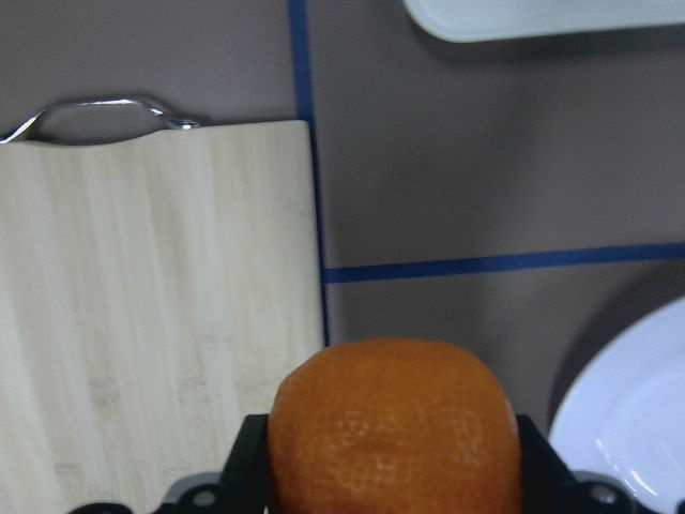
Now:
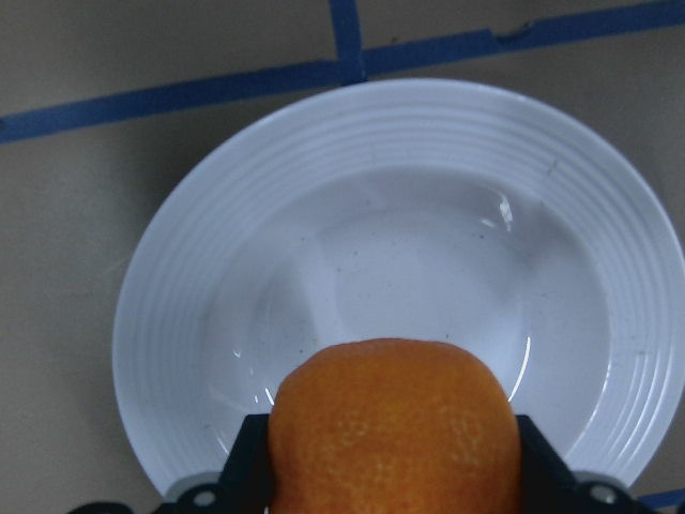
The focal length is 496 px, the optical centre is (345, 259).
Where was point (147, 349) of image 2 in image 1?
hidden
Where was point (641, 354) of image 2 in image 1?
out of view
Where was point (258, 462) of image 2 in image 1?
on the gripper
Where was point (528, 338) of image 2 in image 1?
out of view
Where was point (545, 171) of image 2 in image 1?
out of view
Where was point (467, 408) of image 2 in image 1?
moved
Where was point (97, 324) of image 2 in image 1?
hidden
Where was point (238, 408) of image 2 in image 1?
hidden
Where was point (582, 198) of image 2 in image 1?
out of view
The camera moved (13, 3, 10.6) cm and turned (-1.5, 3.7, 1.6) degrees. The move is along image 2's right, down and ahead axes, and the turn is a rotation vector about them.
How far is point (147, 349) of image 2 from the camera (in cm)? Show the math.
Match in image 1: hidden, so can't triangulate
Estimated depth ≈ 18.5 cm
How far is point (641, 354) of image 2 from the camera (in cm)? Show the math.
Match in image 1: out of view, so can't triangulate
Estimated depth ≈ 19.6 cm
